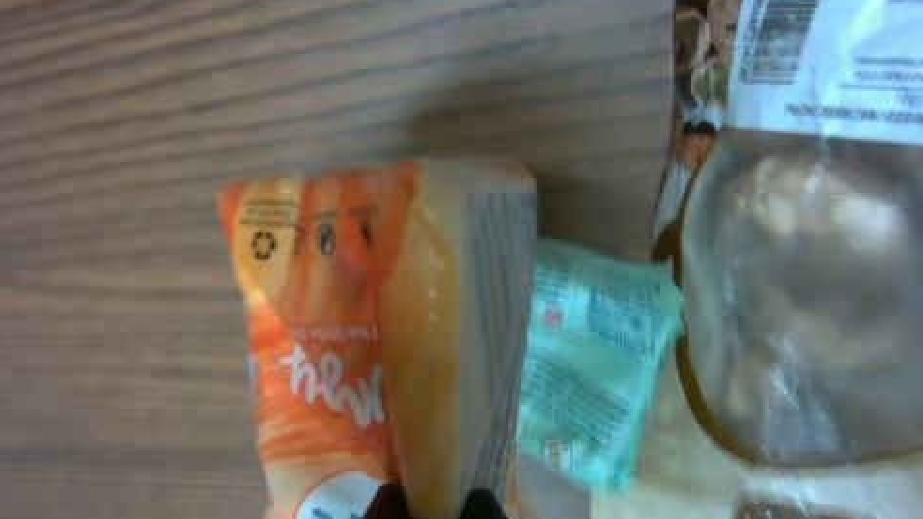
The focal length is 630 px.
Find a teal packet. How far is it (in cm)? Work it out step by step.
Pixel: (607, 301)
Endpoints: (583, 484), (613, 259)
Span in the image = sqrt((613 - 583)^2 + (484 - 259)^2) = 227 px
Actual span ≈ 7.1 cm
Depth = focal length * actual span / span in the image = 630 * 7.1 / 227 = 19.7 cm
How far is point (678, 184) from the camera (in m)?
0.182
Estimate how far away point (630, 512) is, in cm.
20.3
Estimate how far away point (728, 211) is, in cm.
16.5
